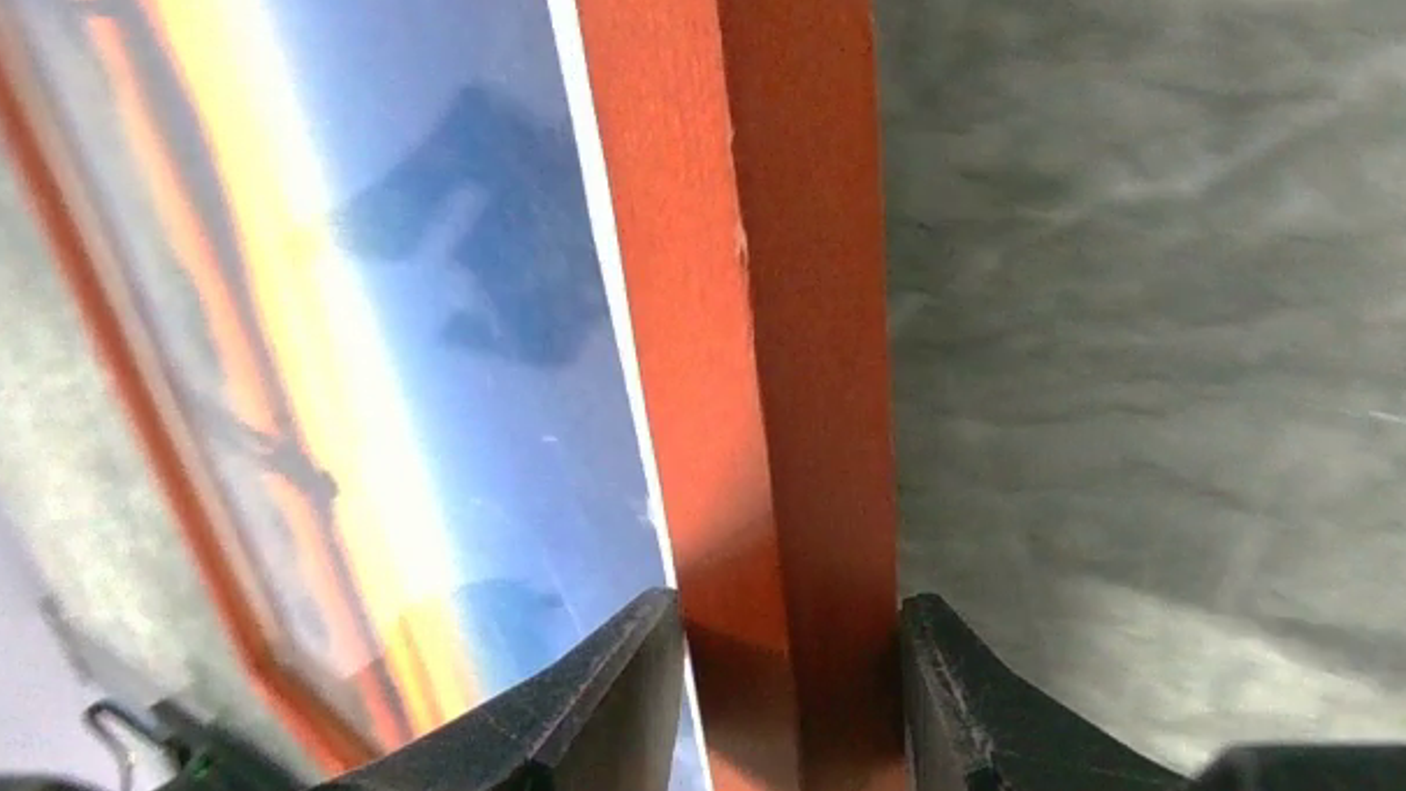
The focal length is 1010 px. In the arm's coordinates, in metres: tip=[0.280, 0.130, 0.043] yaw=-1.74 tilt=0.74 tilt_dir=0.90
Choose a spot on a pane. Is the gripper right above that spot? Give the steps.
Pane: pixel (309, 86)
Where the gripper would land: (914, 521)
Error right in the image ≈ -0.145 m
Error up in the image ≈ 0.057 m
Image right, in the arm's axes = (cos(yaw), sin(yaw)) = (cos(-1.74), sin(-1.74)) = (-0.168, -0.986)
Image up, in the arm's axes = (-sin(yaw), cos(yaw)) = (0.986, -0.168)
Move = error right × image right + error up × image up = -0.145 × (-0.168, -0.986) + 0.057 × (0.986, -0.168) = (0.081, 0.133) m
Target = tip + move = (0.280, 0.130) + (0.081, 0.133) = (0.361, 0.263) m
Distance to move = √(0.081² + 0.133²) = 0.156 m
Lined up (within 0.02 m)? 0.156 ≥ 0.02, so no
